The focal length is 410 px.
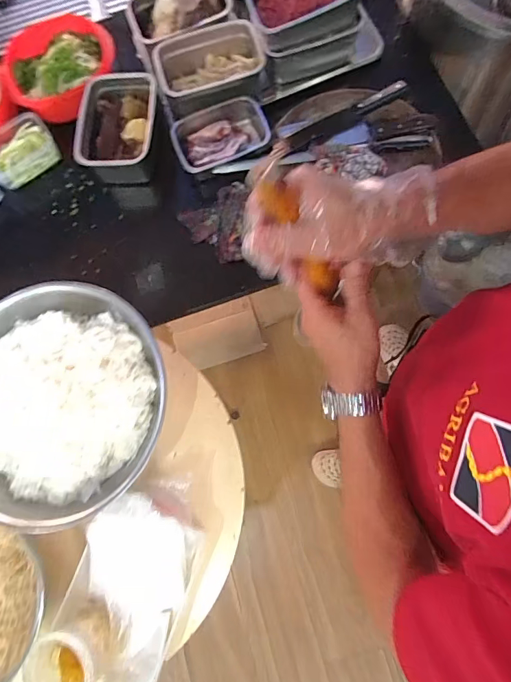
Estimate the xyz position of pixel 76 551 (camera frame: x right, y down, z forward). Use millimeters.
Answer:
(-288, 339, 662)

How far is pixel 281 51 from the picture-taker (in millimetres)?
812

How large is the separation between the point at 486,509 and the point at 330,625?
1291 millimetres

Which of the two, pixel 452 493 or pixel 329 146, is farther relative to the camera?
pixel 329 146

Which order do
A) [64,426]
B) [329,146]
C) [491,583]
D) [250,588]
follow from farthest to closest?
[250,588] → [329,146] → [64,426] → [491,583]

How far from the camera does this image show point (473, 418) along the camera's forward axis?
263 millimetres

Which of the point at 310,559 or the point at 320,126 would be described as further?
the point at 310,559

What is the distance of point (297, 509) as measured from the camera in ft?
4.357

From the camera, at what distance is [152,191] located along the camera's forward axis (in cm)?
89.1

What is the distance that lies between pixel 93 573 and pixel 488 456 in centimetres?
56.4

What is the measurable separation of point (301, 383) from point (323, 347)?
41.77 inches

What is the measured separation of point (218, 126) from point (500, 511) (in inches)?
32.67

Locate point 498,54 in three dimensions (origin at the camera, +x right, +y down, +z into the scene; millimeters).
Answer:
(477, -562, 807)

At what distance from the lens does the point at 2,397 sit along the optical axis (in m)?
0.659

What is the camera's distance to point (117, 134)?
843 mm

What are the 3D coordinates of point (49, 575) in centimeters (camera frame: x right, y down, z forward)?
(-31.3, 35.5, 62.4)

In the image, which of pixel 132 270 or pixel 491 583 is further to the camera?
pixel 132 270

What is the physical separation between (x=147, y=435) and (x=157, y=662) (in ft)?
1.033

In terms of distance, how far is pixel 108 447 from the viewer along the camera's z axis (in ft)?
2.047

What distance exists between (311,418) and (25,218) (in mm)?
1048

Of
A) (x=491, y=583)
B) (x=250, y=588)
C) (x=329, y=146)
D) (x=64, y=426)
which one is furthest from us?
(x=250, y=588)

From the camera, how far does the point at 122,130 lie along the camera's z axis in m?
0.836

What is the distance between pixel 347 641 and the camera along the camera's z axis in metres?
1.248
